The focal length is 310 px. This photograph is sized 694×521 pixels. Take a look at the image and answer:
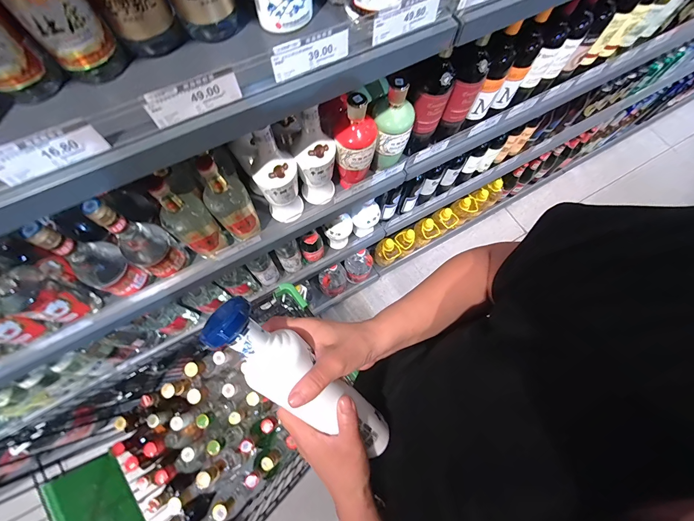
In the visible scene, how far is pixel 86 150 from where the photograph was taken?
32.3 centimetres

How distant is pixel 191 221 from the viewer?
0.551 m

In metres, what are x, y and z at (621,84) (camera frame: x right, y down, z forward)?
(0.998, -0.640, 1.110)

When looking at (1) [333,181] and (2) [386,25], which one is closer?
(2) [386,25]

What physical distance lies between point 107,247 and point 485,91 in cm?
81.7

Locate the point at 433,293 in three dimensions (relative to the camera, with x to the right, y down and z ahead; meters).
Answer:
(0.107, 0.041, 0.375)

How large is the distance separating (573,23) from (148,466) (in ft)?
4.740

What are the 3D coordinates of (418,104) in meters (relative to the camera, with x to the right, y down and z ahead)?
(0.146, -0.318, 0.623)

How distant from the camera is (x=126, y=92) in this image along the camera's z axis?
38.7cm

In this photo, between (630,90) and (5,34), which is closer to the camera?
(5,34)

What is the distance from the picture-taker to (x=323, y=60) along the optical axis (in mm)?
378

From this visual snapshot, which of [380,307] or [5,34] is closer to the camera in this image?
[5,34]

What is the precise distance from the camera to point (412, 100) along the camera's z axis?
61.6 centimetres

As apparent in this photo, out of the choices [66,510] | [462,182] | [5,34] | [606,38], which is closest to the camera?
[5,34]

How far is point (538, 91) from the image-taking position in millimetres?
782

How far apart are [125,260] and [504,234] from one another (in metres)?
1.660

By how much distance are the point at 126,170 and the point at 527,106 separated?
922 mm

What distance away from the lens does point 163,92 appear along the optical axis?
0.317 m

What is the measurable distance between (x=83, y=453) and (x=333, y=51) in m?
1.020

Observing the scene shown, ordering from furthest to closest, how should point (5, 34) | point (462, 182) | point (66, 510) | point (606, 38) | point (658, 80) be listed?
point (658, 80)
point (462, 182)
point (606, 38)
point (66, 510)
point (5, 34)

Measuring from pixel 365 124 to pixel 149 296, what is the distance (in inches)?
21.57

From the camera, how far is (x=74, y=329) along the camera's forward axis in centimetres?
59.0

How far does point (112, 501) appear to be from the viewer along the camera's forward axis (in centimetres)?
71.2
